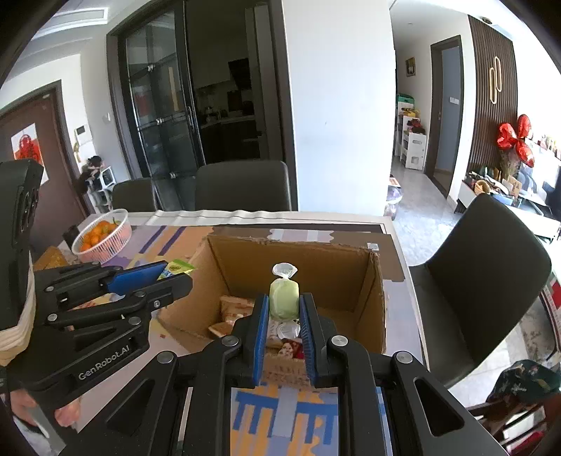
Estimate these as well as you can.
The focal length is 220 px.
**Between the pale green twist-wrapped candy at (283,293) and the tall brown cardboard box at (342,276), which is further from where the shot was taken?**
tall brown cardboard box

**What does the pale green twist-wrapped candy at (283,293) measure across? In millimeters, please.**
17

